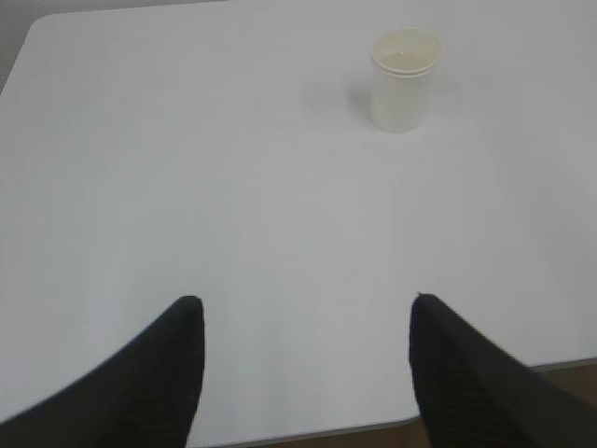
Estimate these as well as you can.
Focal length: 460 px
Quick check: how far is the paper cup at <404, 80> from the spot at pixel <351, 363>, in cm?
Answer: Estimated: 25.8 centimeters.
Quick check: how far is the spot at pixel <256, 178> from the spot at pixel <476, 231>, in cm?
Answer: Estimated: 21.4 centimeters.
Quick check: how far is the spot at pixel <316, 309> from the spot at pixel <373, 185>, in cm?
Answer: Estimated: 14.5 centimeters.
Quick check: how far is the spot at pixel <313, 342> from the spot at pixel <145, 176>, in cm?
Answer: Estimated: 24.1 centimeters.
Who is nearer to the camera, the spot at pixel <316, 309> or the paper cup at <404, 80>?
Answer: The spot at pixel <316, 309> is the nearer one.
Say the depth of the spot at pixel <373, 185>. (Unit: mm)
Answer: About 452 millimeters.
